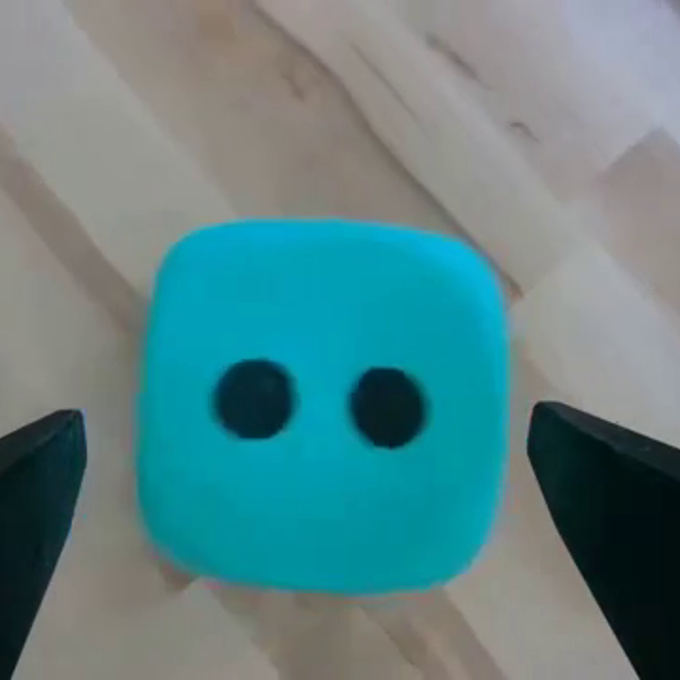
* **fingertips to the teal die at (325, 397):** 2.2cm
